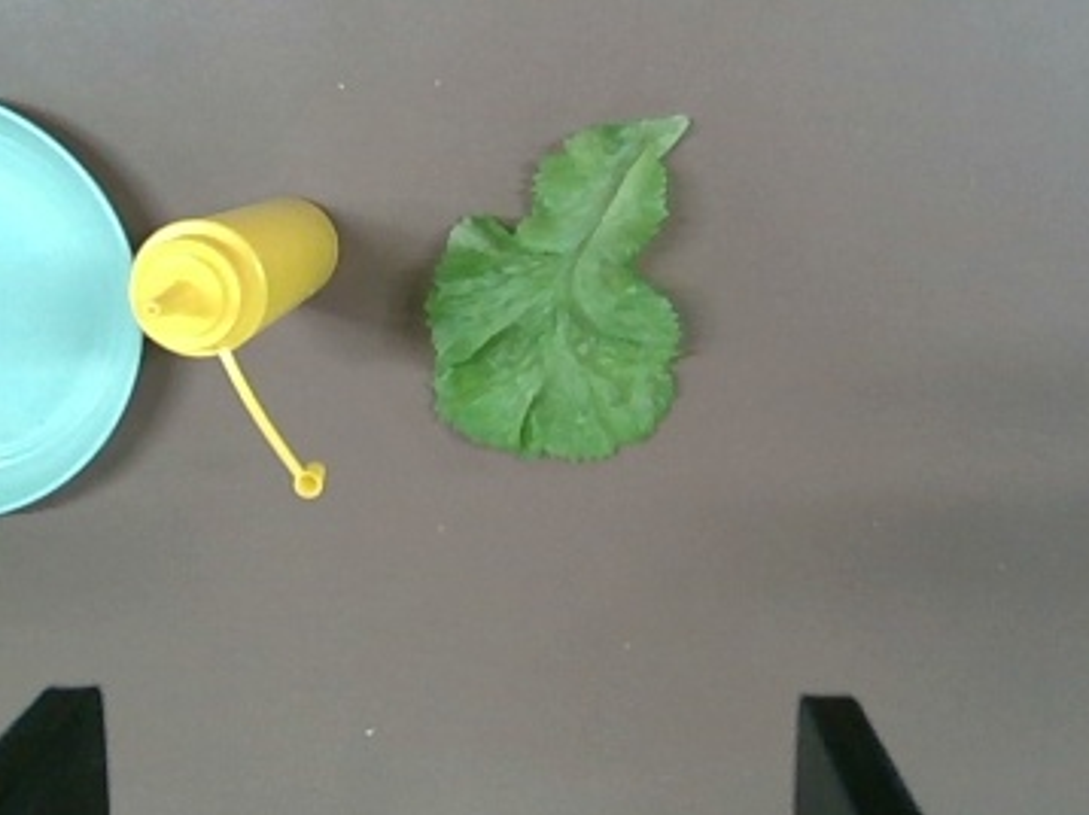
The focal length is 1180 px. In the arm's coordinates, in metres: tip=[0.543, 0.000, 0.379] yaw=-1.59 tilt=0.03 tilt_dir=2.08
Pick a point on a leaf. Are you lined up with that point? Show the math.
Leaf: at (555, 342)
Where the gripper would land: (532, 316)
Error right in the image ~ 0.010 m
Error up in the image ~ -0.013 m
Image right, in the arm's axes = (cos(yaw), sin(yaw)) = (cos(-1.59), sin(-1.59)) = (-0.019, -1.000)
Image up, in the arm's axes = (-sin(yaw), cos(yaw)) = (1.000, -0.019)
Move = error right * image right + error up * image up = 0.010 * (-0.019, -1.000) + (-0.013) * (1.000, -0.019) = (-0.013, -0.010) m
Goal = tip + move = (0.543, 0.000) + (-0.013, -0.010) = (0.530, -0.010) m
Length of the move = sqrt((-0.013)**2 + (-0.010)**2) = 0.016 m
Lined up (within 0.02 m)? 0.016 < 0.02, so yes
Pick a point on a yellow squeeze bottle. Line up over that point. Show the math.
Yellow squeeze bottle: at (223, 275)
Where the gripper would land: (532, 316)
Error right in the image ~ -0.098 m
Error up in the image ~ 0.036 m
Image right, in the arm's axes = (cos(yaw), sin(yaw)) = (cos(-1.59), sin(-1.59)) = (-0.019, -1.000)
Image up, in the arm's axes = (-sin(yaw), cos(yaw)) = (1.000, -0.019)
Move = error right * image right + error up * image up = -0.098 * (-0.019, -1.000) + 0.036 * (1.000, -0.019) = (0.038, 0.097) m
Goal = tip + move = (0.543, 0.000) + (0.038, 0.097) = (0.581, 0.097) m
Length of the move = sqrt(0.038**2 + 0.097**2) = 0.104 m
Lined up to begin with (within 0.02 m)? 0.104 >= 0.02, so no
